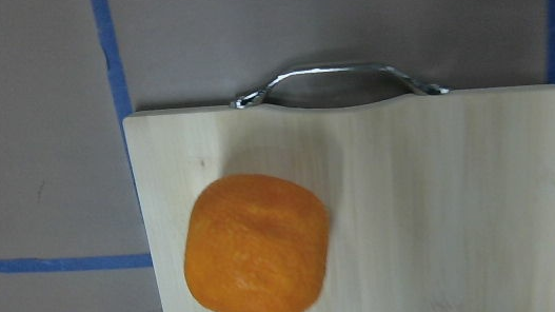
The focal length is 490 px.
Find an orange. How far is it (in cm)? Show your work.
Position in the image: (257, 247)
Edges: (186, 239), (326, 257)
Span in pixels = sqrt((326 - 186)**2 + (257 - 239)**2) = 141 px
Actual span ~ 6.6 cm
Distance from the camera = focal length * actual span / span in pixels = 490 * 6.6 / 141 = 22.9 cm
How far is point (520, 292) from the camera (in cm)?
27.8
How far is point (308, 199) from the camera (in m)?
0.229
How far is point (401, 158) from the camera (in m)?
0.259
